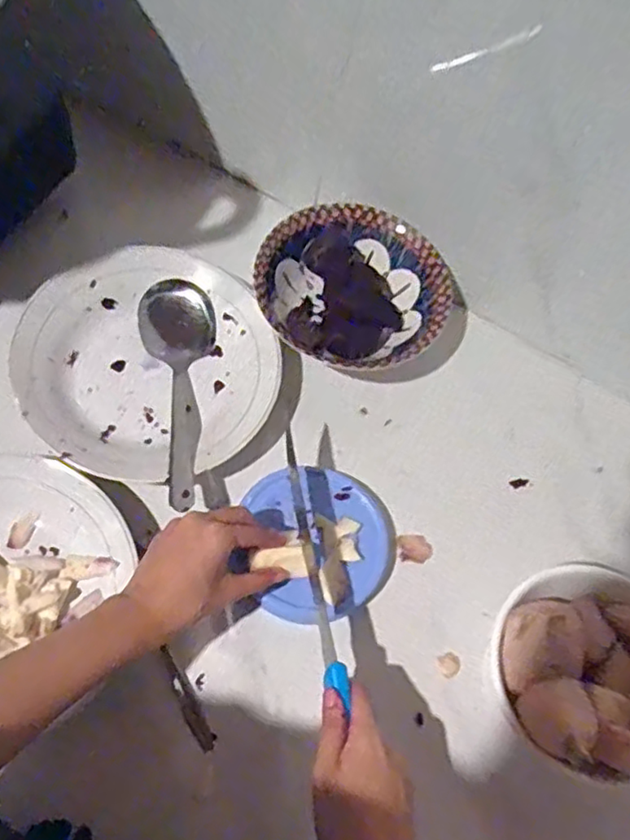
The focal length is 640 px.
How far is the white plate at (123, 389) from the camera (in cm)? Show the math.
Opposite edges: (9, 364), (283, 364)
Real size ≈ 23.9 cm
Size in the image = 283 − 9 = 274 px
Depth = focal length × real size ÷ size in the image = 640 × 23.9 ÷ 274 = 55.8 cm
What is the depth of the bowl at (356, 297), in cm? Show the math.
Opposite edges: (252, 287), (457, 287)
Real size ≈ 18.7 cm
Size in the image = 457 − 252 = 205 px
Depth = focal length × real size ÷ size in the image = 640 × 18.7 ÷ 205 = 58.4 cm
